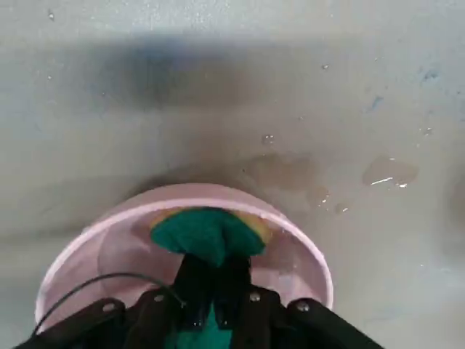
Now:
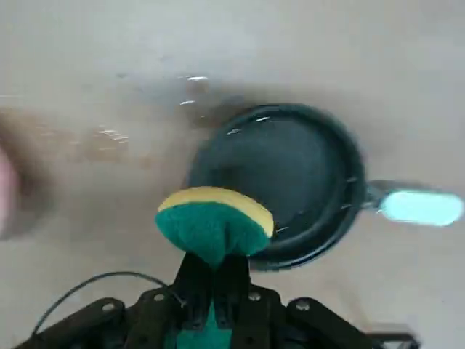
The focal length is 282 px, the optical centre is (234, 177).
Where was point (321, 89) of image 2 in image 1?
out of view
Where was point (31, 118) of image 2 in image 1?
[284, 165]
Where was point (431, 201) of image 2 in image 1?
out of view
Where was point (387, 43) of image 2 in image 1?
out of view
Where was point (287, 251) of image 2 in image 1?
out of view
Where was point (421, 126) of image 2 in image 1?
out of view
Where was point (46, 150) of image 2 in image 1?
[298, 204]
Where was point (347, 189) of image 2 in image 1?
out of view
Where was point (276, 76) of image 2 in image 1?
out of view
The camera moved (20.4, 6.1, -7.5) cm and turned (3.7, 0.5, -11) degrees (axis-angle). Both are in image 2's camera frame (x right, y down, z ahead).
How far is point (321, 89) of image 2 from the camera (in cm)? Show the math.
Match in image 1: out of view, so can't triangulate
Estimated depth ≈ 25.0 cm
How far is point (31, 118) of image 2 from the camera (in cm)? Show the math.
Match in image 1: (284, 165)
Lens distortion: small
Corrected for the turn = (284, 165) rotated by (-3.7, -0.5, 11) degrees = (281, 193)
Disparity in x = 281 - 31 = 250 px
Pixels from centre = 281 - 234 = 47 px
Depth = (focal length * move right - pixels from centre * move ahead) / disparity = (282 * 20.4 - 47 * (-7.5)) / 250 = (5752.8 - (-352.5)) / 250 = 6105.3 / 250 = 24.4 cm
